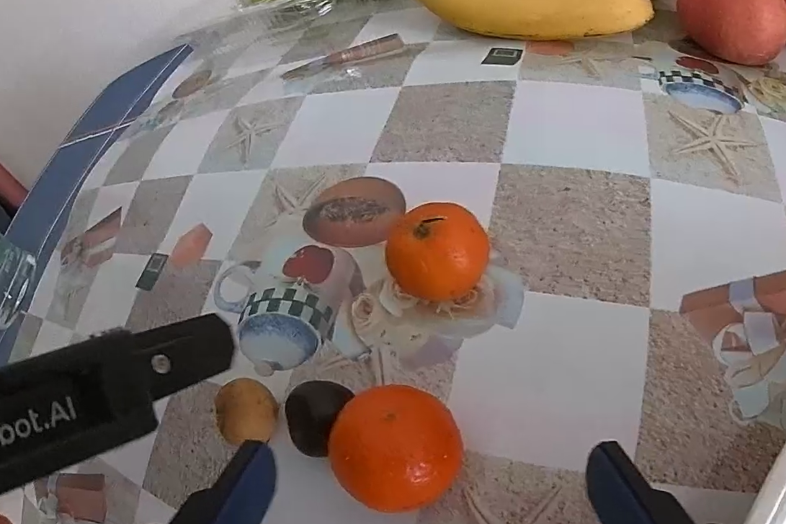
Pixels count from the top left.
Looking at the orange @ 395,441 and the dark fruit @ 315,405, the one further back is the dark fruit.
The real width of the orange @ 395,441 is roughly 1.5 inches.
